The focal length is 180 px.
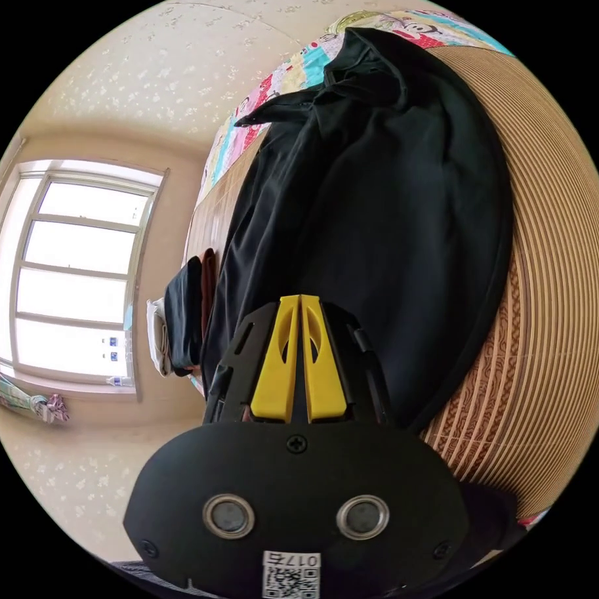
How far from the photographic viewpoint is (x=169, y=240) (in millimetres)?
1237

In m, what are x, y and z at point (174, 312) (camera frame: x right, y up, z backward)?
(-0.434, -0.044, -0.544)

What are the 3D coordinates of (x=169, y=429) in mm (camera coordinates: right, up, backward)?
(-1135, -1133, -1102)

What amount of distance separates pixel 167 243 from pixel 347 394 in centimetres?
167.7

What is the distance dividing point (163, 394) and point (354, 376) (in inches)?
69.42

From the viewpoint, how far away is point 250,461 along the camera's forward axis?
0.037 meters

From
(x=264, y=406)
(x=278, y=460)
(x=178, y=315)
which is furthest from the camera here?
(x=178, y=315)

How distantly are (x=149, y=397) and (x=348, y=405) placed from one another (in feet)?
5.876

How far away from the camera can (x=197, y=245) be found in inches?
28.95

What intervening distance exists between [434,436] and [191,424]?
1893 mm

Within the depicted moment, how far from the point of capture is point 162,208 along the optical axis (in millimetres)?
1177

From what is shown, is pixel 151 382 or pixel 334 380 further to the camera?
pixel 151 382

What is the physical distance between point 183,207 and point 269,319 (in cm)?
175.6

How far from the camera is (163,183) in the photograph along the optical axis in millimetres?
1148

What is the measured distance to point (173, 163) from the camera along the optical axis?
45.82 inches

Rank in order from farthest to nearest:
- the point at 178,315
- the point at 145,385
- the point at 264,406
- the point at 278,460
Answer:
the point at 145,385
the point at 178,315
the point at 264,406
the point at 278,460

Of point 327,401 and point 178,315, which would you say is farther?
point 178,315

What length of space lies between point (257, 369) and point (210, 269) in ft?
1.757

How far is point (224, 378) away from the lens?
0.068 m

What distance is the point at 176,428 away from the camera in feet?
3.788

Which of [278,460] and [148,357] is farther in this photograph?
[148,357]

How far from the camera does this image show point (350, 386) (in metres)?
0.066

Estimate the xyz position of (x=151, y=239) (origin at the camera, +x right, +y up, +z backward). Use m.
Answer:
(-1.189, 0.494, -1.142)
